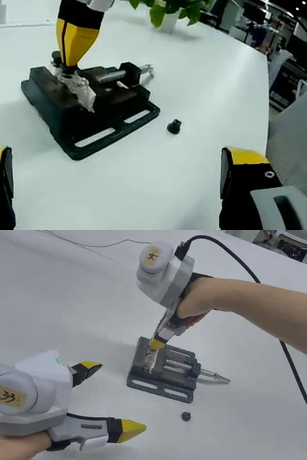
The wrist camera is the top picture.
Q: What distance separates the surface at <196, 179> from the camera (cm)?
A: 21.0 centimeters from the camera.
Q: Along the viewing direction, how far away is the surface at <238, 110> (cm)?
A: Looks like 39.3 centimeters.
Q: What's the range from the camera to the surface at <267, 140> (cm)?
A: 36.1 centimeters, roughly.
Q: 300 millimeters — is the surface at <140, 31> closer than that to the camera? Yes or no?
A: no
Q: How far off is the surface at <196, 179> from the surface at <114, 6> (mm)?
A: It comes to 1027 millimeters.
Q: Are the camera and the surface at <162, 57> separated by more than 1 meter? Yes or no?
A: no
